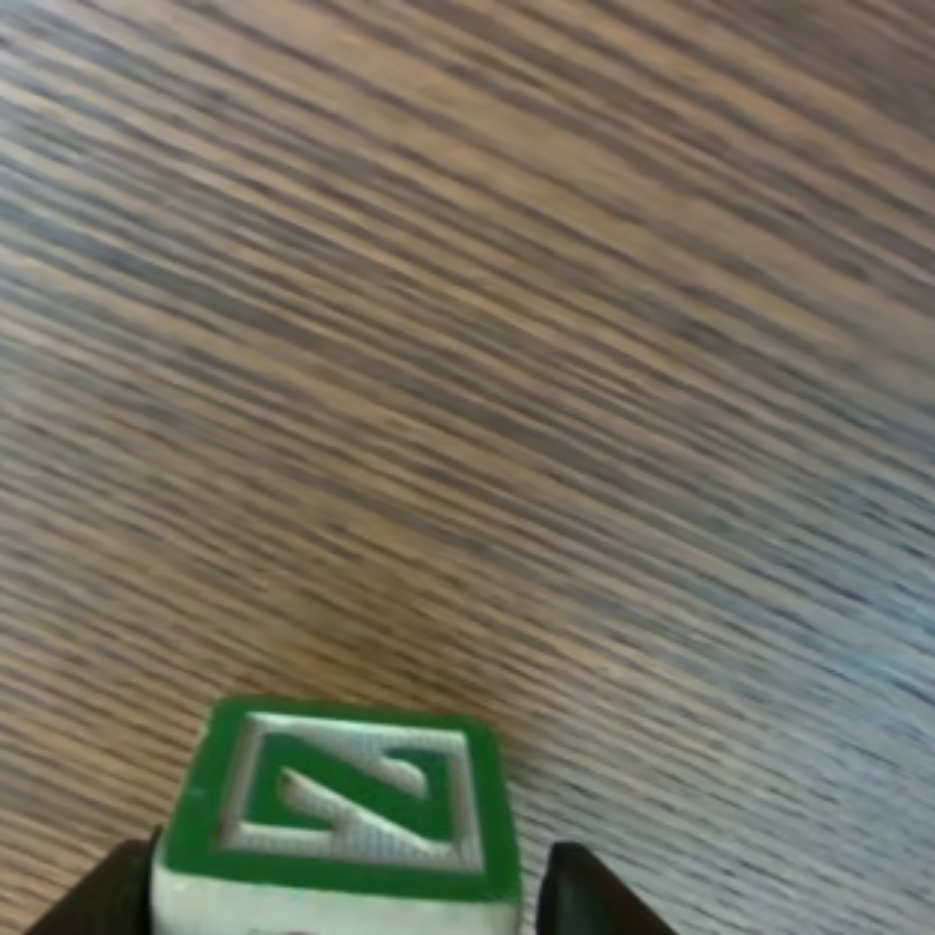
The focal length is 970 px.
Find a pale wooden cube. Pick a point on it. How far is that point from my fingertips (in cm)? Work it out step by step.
Where the fingertips would meet: pixel (352, 888), depth ≈ 9.5 cm
Pale wooden cube: pixel (334, 873), depth ≈ 7.9 cm
Ahead = object depth − fingertip depth = 7.9 − 9.5 = -1.6 cm
Right of the fingertips ≈ -0.1 cm
Down from the fingertips ≈ -0.7 cm
Straight-line distance = √(ahead² + right² + down²) = √((-1.6)² + (-0.1)² + (-0.7)²) = 1.7 cm
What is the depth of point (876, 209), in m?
0.087
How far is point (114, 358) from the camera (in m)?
0.094
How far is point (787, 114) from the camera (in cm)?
8.5
